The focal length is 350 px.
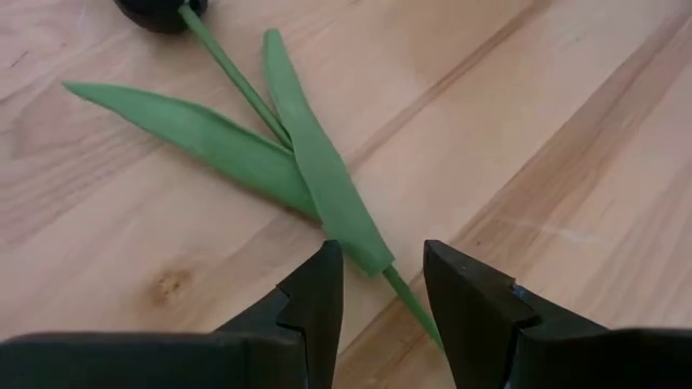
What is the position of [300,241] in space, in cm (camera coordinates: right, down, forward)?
(-1.7, 1.5, 12.3)

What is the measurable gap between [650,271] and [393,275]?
0.111m

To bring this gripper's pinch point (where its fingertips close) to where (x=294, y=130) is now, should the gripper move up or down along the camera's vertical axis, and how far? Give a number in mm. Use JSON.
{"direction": "up", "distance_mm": 43}

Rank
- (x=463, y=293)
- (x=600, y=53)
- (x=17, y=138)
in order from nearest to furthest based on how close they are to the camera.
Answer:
1. (x=463, y=293)
2. (x=17, y=138)
3. (x=600, y=53)

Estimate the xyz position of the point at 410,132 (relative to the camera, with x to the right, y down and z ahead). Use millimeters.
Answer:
(24, -26, 139)

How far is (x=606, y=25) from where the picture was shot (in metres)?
0.168

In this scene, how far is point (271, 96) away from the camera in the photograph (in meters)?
0.131

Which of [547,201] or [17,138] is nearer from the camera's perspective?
[17,138]

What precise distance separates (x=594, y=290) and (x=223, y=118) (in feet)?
0.507

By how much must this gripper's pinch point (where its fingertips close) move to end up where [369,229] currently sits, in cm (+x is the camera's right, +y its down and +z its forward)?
(-0.3, -0.8, 1.1)

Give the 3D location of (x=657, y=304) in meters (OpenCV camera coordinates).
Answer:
(0.125, 0.043, 0.140)

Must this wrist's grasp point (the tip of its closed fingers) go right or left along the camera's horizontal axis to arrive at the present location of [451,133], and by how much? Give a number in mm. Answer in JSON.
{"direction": "right", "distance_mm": 31}

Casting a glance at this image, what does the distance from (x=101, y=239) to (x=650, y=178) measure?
217mm

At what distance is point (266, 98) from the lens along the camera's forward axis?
130mm

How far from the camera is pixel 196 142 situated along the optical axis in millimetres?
116

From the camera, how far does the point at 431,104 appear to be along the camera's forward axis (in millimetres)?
143

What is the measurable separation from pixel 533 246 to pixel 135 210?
0.145m

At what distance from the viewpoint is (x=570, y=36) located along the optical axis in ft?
0.535

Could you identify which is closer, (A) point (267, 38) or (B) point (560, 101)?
(A) point (267, 38)

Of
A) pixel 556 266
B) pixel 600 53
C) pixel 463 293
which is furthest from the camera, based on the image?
pixel 600 53

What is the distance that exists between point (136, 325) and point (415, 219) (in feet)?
0.327

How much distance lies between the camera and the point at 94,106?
120 millimetres

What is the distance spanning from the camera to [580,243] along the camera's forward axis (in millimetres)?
140

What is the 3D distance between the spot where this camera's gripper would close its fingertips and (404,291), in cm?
1.9

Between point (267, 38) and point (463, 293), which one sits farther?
point (267, 38)

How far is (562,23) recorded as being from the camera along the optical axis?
6.46 inches

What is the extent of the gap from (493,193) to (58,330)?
15.5cm
